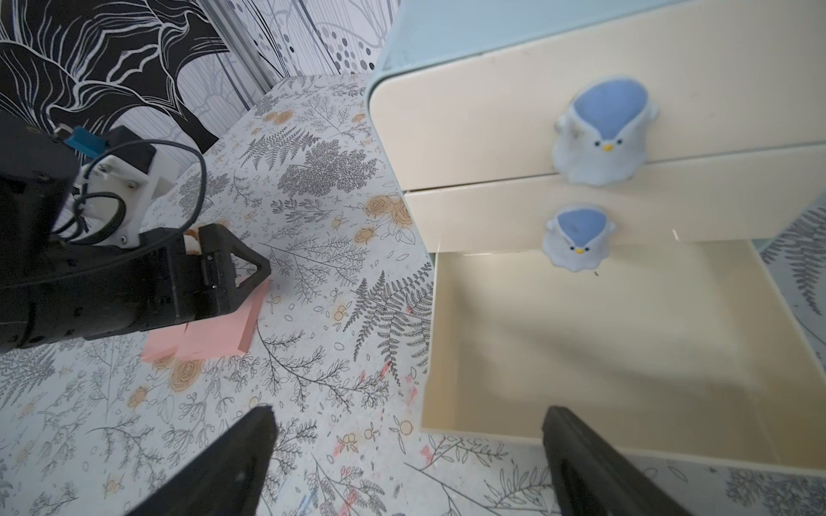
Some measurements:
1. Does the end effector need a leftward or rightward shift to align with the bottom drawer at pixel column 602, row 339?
right
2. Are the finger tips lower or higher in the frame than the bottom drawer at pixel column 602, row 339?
lower
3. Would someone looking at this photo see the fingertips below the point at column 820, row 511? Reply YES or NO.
NO
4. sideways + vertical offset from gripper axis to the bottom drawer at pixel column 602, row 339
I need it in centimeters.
right: 12.3 cm, down: 3.9 cm
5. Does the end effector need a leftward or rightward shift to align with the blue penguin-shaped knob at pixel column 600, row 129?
right
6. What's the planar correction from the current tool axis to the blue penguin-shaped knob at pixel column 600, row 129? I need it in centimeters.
right: 5.8 cm, up: 8.1 cm
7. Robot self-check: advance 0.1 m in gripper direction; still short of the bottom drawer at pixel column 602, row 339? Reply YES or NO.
NO
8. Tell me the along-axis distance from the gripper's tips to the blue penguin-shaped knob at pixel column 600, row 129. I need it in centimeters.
~3.3 cm
